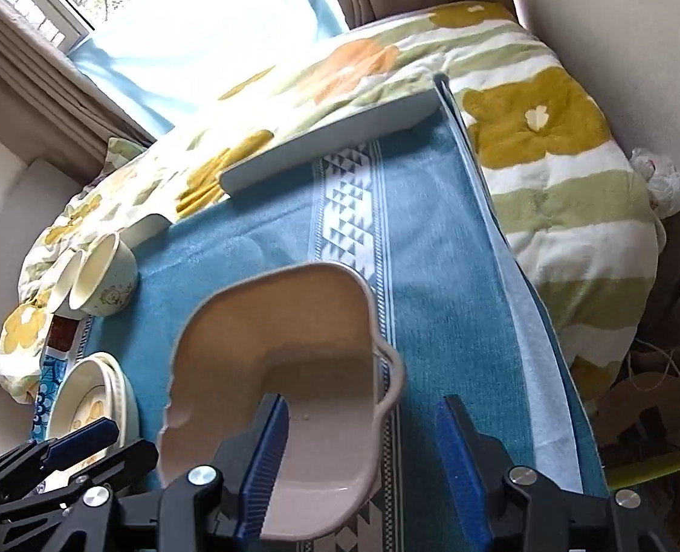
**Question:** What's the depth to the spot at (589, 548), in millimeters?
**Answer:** 53

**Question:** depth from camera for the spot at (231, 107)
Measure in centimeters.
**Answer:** 110.7

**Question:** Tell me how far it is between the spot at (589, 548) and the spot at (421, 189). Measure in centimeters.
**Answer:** 28.1

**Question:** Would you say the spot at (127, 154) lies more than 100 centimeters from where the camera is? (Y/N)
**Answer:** Y.

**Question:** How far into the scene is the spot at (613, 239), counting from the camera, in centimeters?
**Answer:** 37.1

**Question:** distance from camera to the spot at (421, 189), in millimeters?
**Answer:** 300

